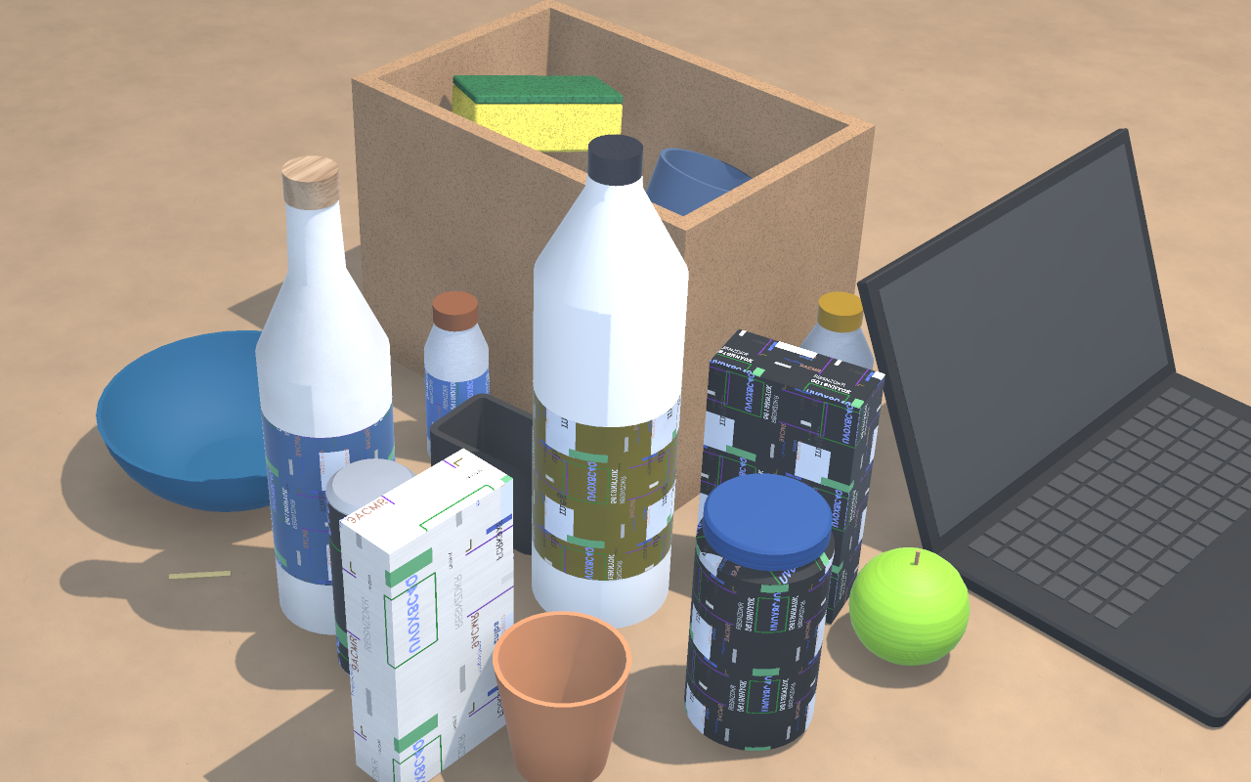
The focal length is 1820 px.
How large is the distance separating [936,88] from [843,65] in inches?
3.90

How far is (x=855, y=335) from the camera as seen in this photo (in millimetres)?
1195

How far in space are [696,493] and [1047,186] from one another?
32.0 centimetres

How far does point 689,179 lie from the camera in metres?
1.246

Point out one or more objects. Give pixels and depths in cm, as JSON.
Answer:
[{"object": "jar", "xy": [757, 611], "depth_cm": 98.2}, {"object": "laptop", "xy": [1072, 433], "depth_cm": 128.1}]

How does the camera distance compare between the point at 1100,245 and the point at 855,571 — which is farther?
the point at 1100,245

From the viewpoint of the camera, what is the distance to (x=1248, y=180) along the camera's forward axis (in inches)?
65.12

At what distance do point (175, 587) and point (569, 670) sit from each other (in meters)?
0.275

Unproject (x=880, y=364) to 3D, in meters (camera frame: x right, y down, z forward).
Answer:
(0.160, -0.017, 1.146)

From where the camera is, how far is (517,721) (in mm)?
991

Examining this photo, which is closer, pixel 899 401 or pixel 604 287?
pixel 604 287

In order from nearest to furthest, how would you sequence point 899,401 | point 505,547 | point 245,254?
point 505,547
point 899,401
point 245,254

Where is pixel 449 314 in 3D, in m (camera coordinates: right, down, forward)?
(-0.116, -0.050, 1.198)

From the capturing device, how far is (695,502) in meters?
1.238

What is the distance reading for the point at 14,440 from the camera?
4.163 feet

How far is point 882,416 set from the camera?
1329mm

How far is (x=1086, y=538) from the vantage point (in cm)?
120.1

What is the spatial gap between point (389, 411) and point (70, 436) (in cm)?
33.1
